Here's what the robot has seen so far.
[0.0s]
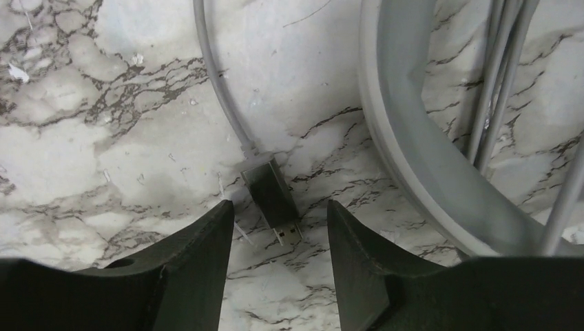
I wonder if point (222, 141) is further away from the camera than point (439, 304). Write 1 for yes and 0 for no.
1
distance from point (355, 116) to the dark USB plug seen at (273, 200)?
about 5.5 cm
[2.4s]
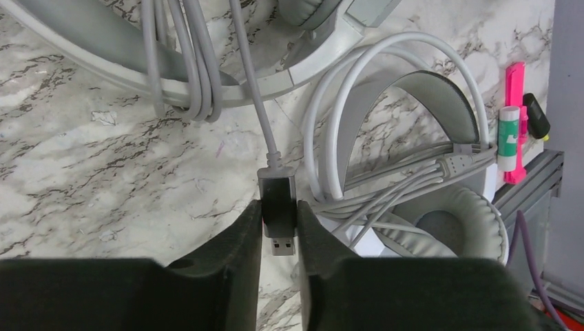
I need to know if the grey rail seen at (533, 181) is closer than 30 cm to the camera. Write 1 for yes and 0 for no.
0
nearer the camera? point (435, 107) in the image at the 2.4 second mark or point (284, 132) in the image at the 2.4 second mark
point (284, 132) in the image at the 2.4 second mark
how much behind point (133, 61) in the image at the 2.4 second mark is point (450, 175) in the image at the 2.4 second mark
about 8.8 cm
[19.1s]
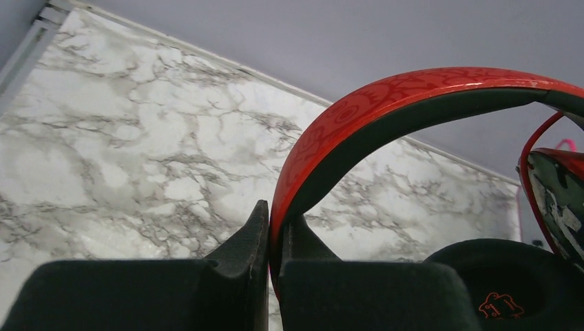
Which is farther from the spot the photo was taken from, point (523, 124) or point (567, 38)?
point (523, 124)
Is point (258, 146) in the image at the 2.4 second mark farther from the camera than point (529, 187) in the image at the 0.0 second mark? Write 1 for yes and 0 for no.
1
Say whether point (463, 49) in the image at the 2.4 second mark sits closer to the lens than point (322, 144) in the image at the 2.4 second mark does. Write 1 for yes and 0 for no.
0
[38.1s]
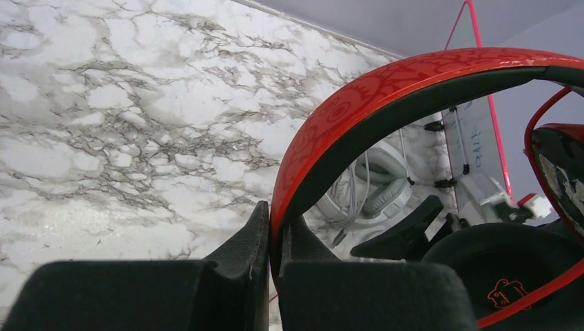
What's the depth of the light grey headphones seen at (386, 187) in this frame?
about 58.6 cm
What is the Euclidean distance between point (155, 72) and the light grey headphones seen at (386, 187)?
about 46.3 cm
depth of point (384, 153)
about 56.3 cm
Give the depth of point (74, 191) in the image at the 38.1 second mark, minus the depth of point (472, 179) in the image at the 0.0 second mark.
29.3 cm
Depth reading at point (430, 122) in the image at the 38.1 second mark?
about 79.0 cm
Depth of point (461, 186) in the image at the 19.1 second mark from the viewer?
about 70.9 cm
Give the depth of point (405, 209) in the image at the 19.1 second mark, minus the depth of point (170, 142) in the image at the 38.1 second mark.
15.5 cm
